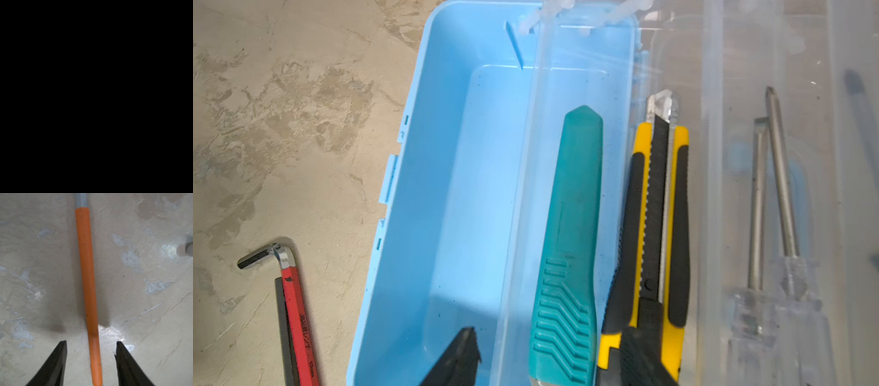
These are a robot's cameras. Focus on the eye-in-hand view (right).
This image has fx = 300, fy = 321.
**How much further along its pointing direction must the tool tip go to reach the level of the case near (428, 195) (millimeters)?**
146

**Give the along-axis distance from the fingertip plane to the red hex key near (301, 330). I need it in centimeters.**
11.3

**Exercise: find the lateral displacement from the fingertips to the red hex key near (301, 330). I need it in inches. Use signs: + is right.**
-8.3

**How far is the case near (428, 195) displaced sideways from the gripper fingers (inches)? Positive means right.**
-3.7

